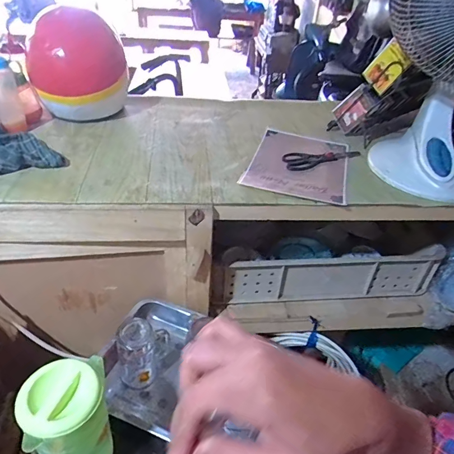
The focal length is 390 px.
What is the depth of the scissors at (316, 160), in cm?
91.9
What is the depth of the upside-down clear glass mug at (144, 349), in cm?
75.0
